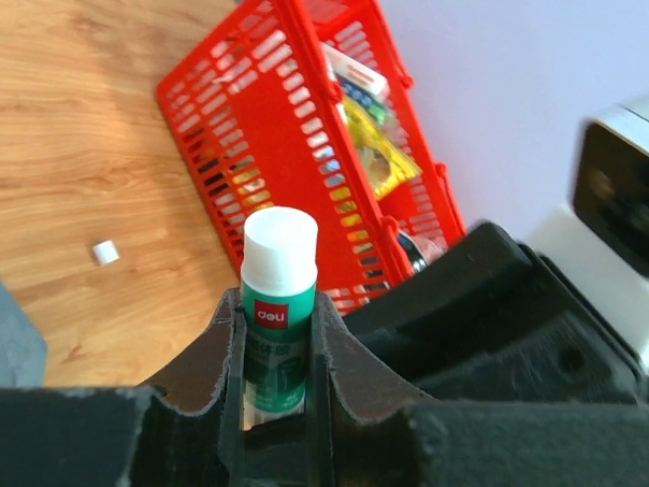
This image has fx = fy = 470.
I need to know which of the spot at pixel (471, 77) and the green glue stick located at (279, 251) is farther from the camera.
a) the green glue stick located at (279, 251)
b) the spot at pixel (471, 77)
b)
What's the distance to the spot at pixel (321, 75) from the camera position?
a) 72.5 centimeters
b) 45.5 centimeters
b)
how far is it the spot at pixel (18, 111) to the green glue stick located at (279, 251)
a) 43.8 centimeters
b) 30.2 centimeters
a)
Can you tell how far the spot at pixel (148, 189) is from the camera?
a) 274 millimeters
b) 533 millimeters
b)
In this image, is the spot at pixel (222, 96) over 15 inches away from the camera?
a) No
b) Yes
b)
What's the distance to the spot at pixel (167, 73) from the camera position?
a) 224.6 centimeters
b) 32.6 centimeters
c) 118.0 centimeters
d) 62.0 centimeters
d)
